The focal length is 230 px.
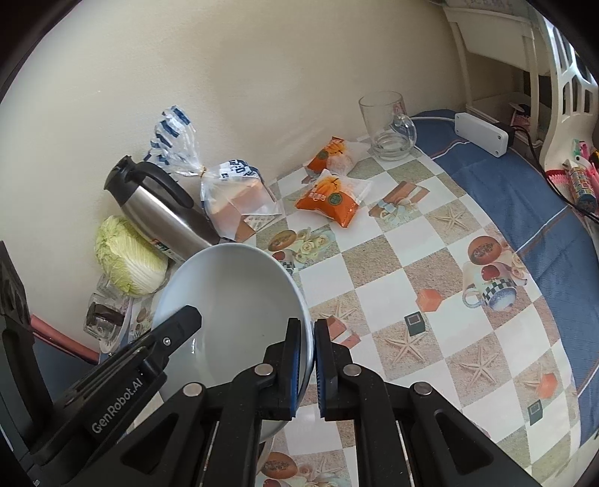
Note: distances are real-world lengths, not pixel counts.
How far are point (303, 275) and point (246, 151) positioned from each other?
11.94 inches

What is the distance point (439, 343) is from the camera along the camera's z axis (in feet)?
0.668

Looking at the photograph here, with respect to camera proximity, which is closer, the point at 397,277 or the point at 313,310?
the point at 397,277

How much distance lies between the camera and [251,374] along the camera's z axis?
7.5cm

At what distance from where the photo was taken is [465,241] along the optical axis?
240mm

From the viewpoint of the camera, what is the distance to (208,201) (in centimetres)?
34.5

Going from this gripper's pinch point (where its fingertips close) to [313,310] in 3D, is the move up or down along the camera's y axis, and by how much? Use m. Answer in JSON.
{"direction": "down", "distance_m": 0.023}

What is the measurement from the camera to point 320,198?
1.103 ft

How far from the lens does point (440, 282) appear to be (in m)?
0.234

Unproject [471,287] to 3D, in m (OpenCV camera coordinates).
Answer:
(0.193, 0.027, 0.212)

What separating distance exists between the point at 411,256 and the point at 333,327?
5.18 inches

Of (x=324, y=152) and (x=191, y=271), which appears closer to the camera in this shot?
(x=191, y=271)

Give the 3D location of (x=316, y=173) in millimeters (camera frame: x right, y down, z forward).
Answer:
(25, -183, 441)

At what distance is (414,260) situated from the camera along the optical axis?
263 mm

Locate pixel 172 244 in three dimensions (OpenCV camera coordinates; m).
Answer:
(-0.256, -0.039, 0.395)

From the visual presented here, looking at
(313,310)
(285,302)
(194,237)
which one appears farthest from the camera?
(194,237)

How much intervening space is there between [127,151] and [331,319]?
20.77 inches

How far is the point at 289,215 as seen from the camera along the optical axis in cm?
40.5

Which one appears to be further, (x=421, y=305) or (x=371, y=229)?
(x=371, y=229)

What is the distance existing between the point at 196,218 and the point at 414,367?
443mm

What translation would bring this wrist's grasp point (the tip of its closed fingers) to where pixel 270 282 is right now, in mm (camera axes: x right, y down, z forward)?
(-21, -25, 11)

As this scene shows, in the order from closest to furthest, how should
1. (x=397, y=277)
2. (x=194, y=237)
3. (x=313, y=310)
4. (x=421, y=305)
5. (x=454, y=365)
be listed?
1. (x=454, y=365)
2. (x=421, y=305)
3. (x=397, y=277)
4. (x=313, y=310)
5. (x=194, y=237)

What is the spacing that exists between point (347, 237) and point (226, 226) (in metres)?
0.199

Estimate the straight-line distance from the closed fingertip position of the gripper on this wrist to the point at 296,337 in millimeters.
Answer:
31

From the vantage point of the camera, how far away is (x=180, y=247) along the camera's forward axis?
1.342ft

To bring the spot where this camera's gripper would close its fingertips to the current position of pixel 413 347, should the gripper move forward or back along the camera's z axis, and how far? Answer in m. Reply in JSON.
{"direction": "forward", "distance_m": 0.086}
